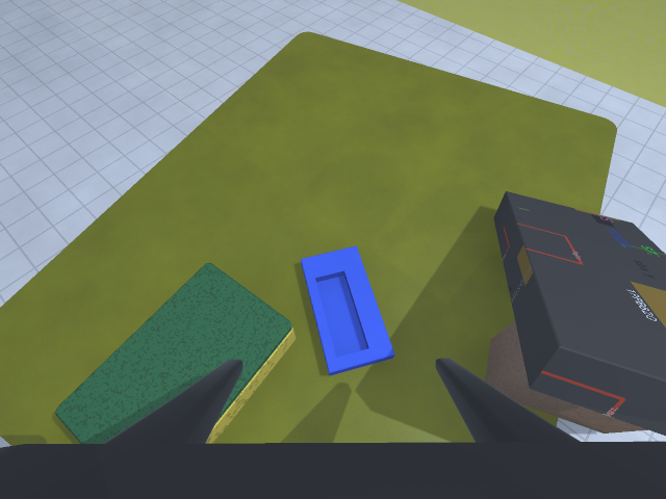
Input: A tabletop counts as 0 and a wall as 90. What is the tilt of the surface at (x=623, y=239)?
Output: about 29°
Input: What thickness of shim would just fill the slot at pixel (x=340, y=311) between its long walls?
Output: about 20 mm
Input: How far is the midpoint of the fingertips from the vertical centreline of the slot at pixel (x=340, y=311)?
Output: about 43 mm
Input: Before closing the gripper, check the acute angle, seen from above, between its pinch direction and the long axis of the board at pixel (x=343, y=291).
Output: about 75°
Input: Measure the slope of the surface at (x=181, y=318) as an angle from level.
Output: about 0°
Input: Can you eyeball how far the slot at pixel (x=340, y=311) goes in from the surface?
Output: about 7 mm
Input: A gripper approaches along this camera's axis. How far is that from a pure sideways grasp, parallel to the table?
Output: about 59°
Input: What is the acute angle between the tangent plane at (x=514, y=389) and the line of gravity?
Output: about 0°
